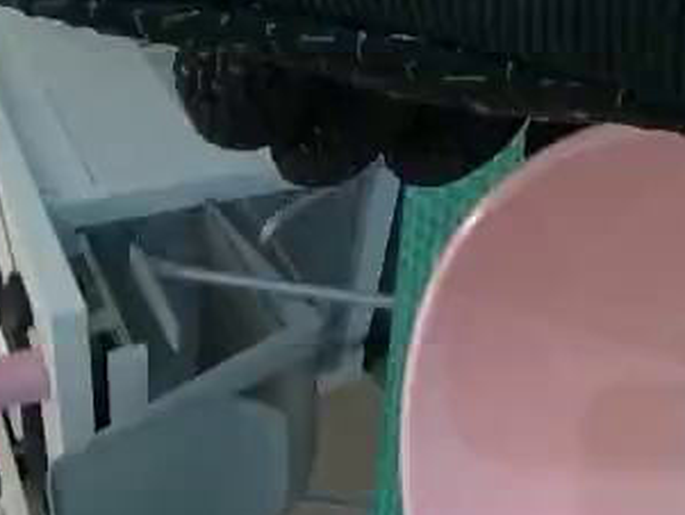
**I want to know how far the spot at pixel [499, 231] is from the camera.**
~15.3 cm

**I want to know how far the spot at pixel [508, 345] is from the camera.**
~17.2 cm

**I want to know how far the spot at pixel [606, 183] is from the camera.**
~14.1 cm

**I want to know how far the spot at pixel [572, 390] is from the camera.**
~17.7 cm

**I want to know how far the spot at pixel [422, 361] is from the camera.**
~17.4 cm

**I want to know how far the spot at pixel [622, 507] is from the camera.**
~18.3 cm

